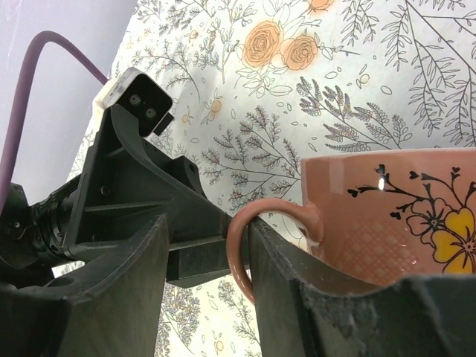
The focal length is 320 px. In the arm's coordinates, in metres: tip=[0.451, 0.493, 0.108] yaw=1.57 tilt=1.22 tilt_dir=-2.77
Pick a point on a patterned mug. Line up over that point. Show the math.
Patterned mug: pixel (401, 215)
Where the gripper would land: (207, 221)
Error right in the picture ≈ 0.072 m
Error up in the picture ≈ 0.000 m
Picture right, in the arm's axes = (cos(yaw), sin(yaw)) = (cos(1.57), sin(1.57)) = (0.001, 1.000)
Picture up, in the arm's axes = (-sin(yaw), cos(yaw)) = (-1.000, 0.001)
Move = error right × picture right + error up × picture up = 0.072 × (0.001, 1.000) + 0.000 × (-1.000, 0.001) = (0.000, 0.072) m
New position = tip + move = (0.451, 0.493) + (0.000, 0.072) = (0.451, 0.565) m
Length of the move = √(0.000² + 0.072²) = 0.072 m
Lined up to begin with (within 0.02 m)? 0.072 ≥ 0.02, so no
